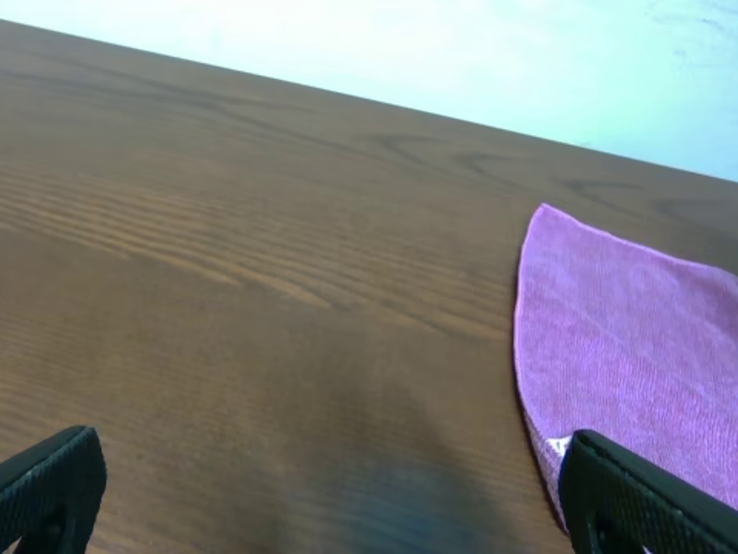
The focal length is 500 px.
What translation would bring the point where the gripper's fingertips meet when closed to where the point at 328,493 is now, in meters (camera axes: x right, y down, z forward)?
(-0.011, 0.069, 0.141)

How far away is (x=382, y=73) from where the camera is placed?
0.585 m

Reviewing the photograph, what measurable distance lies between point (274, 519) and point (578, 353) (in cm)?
22.4

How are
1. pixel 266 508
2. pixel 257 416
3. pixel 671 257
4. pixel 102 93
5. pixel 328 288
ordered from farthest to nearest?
pixel 102 93 > pixel 671 257 > pixel 328 288 > pixel 257 416 > pixel 266 508

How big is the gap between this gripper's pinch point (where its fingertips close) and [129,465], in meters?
0.174

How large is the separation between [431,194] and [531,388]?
0.207 m

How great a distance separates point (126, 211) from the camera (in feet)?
1.170

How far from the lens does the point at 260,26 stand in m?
0.568

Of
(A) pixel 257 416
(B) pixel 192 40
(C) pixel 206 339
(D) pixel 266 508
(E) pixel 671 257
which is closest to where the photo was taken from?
(D) pixel 266 508

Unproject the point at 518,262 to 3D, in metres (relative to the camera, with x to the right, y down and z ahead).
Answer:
(0.117, -0.012, 0.404)

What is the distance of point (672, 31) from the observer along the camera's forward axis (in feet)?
1.743

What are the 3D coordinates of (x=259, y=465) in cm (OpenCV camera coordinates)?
(-5.3, 9.1, 23.8)

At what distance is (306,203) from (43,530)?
1.134 feet

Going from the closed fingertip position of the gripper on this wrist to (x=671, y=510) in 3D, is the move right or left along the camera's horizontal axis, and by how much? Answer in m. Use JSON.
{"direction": "right", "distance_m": 0.049}

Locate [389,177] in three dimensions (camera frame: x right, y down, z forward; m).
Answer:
(0.018, -0.091, 0.465)

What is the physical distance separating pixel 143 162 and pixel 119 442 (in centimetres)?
26.1

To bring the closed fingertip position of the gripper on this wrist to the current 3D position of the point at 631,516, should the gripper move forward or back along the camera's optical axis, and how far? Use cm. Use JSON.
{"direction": "back", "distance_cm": 1.7}

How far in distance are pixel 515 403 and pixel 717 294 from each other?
0.782ft

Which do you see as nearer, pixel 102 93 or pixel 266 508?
pixel 266 508

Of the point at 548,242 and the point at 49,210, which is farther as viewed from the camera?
the point at 548,242

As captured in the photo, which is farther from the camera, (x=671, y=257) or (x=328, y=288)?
(x=671, y=257)

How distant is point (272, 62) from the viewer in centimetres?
59.1

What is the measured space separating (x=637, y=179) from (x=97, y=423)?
1.835 feet

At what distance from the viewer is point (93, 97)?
1.554 ft

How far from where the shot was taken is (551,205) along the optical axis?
47.7 cm

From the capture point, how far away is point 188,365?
27.1 cm

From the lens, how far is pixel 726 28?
525 millimetres
